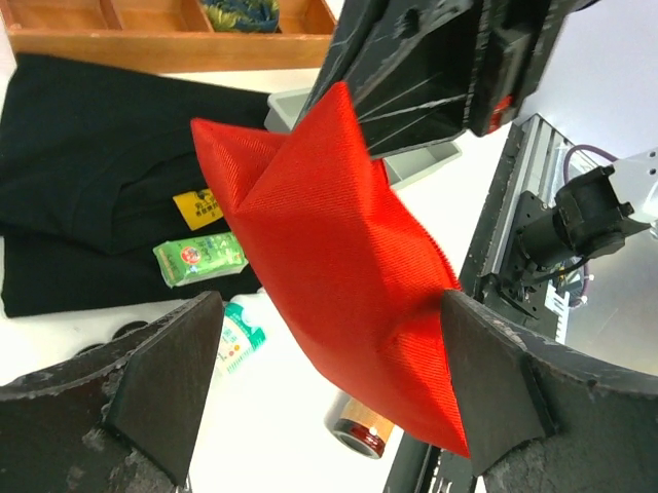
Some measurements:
Give me the range from the camera to the surface at x=24, y=175. Use cm. Use a full sentence.
From the viewpoint of this photo, the surface at x=24, y=175 is 29.7 centimeters away.
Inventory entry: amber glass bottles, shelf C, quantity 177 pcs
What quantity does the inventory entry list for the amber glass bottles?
177 pcs
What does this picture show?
Black robot grippers hold a piece of red fabric above a white table with a folded black cloth, small packets, a brown bottle and a wooden tray with compartments.
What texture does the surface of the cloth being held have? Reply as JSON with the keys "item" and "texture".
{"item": "cloth", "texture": "finely ribbed"}
Kindly provide the distance between the red pouch @ x=329, y=257 and the surface at x=510, y=250. Use cm. Use a full sentence.
Going straight from the red pouch @ x=329, y=257 to the surface at x=510, y=250 covers 44.8 centimeters.
Please compare the surface at x=49, y=47 and the surface at x=590, y=64 and say which is nearer to the camera. Use a full sentence.
In the depth comparison of the surface at x=49, y=47 and the surface at x=590, y=64, the closer one is the surface at x=49, y=47.
how much behind the surface at x=172, y=318 is the red pouch @ x=329, y=257
Use cm. Use a full sentence.
The depth offset of the red pouch @ x=329, y=257 relative to the surface at x=172, y=318 is 3.4 centimeters.
